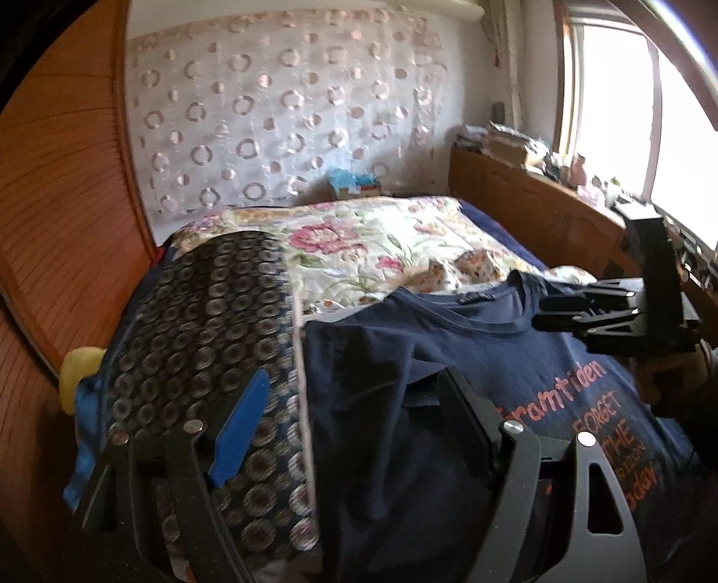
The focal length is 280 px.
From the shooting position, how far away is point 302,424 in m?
0.143

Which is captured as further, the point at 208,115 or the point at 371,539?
the point at 208,115

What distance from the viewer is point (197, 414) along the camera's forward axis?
130 mm

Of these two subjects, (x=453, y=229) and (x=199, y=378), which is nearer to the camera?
(x=199, y=378)

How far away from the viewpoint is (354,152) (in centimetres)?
163.9

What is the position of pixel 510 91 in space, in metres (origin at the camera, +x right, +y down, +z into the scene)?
(1.107, -1.487, 1.278)

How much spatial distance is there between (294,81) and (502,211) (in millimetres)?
1509

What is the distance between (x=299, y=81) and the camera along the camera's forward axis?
4.108ft

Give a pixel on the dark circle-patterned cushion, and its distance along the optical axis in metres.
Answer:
(202, 340), 0.167 metres

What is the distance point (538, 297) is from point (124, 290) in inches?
39.06

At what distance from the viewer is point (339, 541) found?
119 millimetres

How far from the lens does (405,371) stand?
21.3cm

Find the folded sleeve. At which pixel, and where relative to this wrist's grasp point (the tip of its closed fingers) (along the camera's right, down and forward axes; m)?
(359, 354), offset (0.006, 0.007, 0.095)

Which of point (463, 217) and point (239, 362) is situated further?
point (463, 217)

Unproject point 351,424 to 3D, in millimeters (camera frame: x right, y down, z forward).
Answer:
(-1, 85, 180)

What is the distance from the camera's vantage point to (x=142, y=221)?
751mm

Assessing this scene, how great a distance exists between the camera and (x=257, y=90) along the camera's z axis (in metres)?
1.215

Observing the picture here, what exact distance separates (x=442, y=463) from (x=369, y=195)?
1.617m

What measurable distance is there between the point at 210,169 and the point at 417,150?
1390 millimetres
